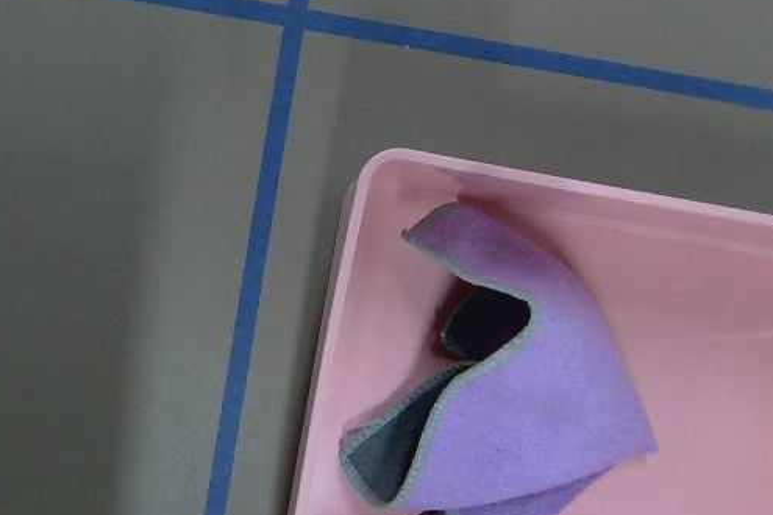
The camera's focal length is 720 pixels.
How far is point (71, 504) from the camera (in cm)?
35.7
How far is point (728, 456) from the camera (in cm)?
37.1
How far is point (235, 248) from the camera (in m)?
0.359
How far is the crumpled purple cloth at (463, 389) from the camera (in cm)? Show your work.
Real size: about 14.3 cm
Edge pixels: (347, 478), (590, 294)
Apparent size = sqrt((590 - 347)^2 + (478 - 294)^2) = 305 px
Depth = focal length * real size / apparent size = 720 * 14.3 / 305 = 33.8 cm
